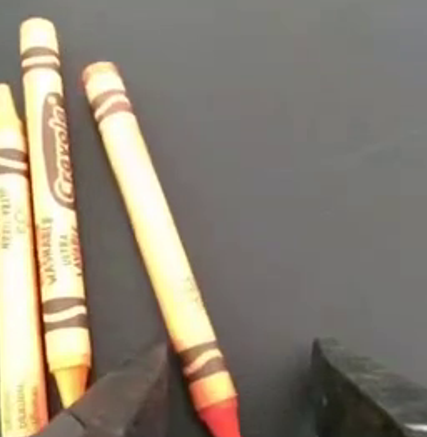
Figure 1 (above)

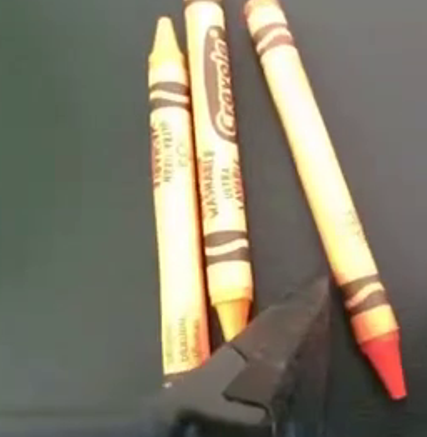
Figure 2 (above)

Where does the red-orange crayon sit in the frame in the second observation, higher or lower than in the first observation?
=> higher
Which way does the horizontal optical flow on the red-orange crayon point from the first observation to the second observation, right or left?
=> right
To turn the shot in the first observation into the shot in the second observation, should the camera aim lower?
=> yes
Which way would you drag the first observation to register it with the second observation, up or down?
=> up
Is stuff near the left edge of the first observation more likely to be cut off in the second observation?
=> no
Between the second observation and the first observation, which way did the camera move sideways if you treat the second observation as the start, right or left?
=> right
